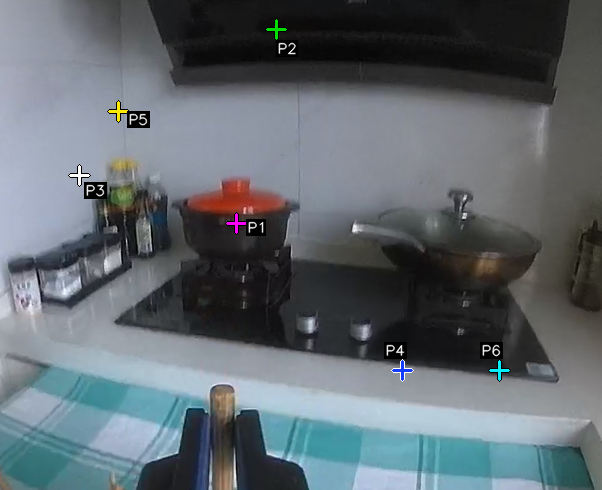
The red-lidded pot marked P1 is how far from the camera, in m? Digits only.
0.806
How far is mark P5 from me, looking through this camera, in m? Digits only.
1.117
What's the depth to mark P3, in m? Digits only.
0.972
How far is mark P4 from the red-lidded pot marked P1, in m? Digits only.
0.384
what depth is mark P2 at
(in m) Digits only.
0.889
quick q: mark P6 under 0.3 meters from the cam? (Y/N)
N
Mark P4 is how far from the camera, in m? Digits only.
0.635
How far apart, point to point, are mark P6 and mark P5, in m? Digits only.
1.076
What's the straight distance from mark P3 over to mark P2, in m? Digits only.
0.563
